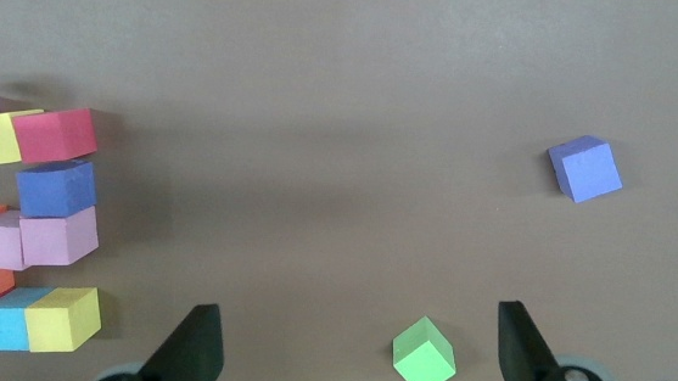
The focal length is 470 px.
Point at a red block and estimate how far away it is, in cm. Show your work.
Pixel: (61, 135)
Opposite edges: (51, 112), (58, 160)
Span in pixels = √((58 − 51)² + (160 − 112)²) = 49 px
Real span ≈ 6.1 cm
Depth = focal length × real span ÷ span in pixels = 470 × 6.1 ÷ 49 = 58.5 cm
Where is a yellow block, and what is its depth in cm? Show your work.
Pixel: (63, 318)
Opposite edges: (61, 288), (63, 350)
Span in pixels = √((63 − 61)² + (350 − 288)²) = 62 px
Real span ≈ 8.3 cm
Depth = focal length × real span ÷ span in pixels = 470 × 8.3 ÷ 62 = 62.9 cm
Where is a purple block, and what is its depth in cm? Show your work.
Pixel: (52, 241)
Opposite edges: (57, 218), (63, 264)
Span in pixels = √((63 − 57)² + (264 − 218)²) = 46 px
Real span ≈ 6.2 cm
Depth = focal length × real span ÷ span in pixels = 470 × 6.2 ÷ 46 = 63.3 cm
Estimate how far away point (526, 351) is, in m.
0.118
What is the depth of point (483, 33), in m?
0.596
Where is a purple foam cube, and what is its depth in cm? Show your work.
Pixel: (586, 168)
Opposite edges: (557, 177), (613, 158)
Span in pixels = √((613 − 557)² + (177 − 158)²) = 59 px
Real span ≈ 6.7 cm
Depth = focal length × real span ÷ span in pixels = 470 × 6.7 ÷ 59 = 53.4 cm
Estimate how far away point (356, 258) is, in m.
0.654
